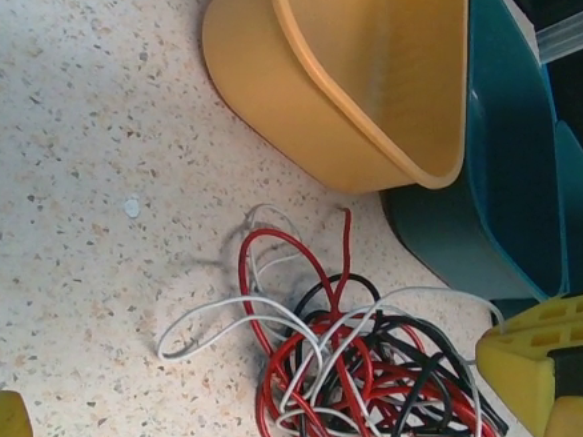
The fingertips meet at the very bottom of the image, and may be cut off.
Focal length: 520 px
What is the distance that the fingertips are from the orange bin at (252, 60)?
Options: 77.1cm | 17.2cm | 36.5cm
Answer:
17.2cm
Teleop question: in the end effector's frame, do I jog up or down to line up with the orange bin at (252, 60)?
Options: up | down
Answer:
up
